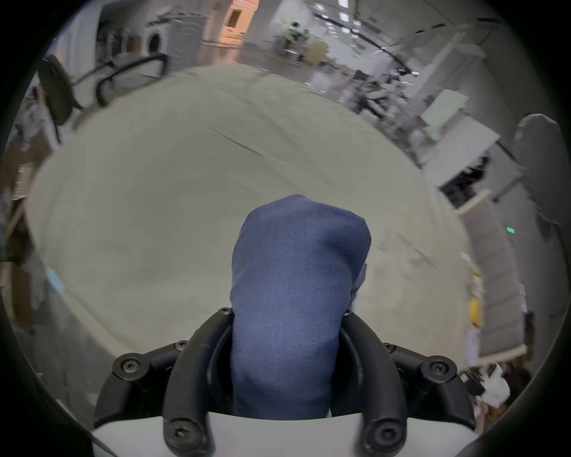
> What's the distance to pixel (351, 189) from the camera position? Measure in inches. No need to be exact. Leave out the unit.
13
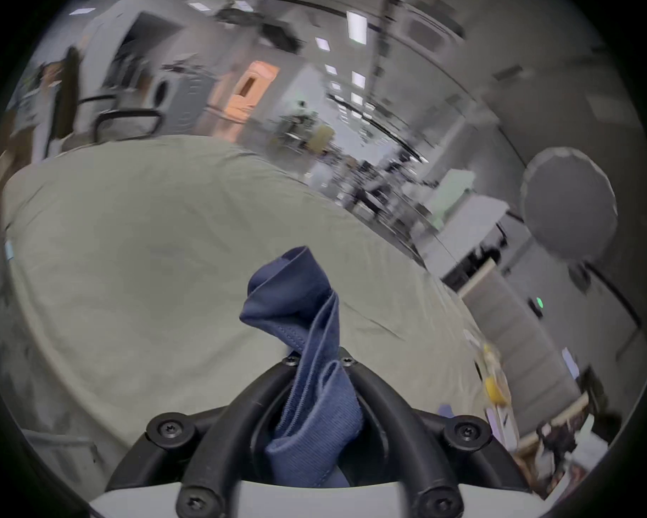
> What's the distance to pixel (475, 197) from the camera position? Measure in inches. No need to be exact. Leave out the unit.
115
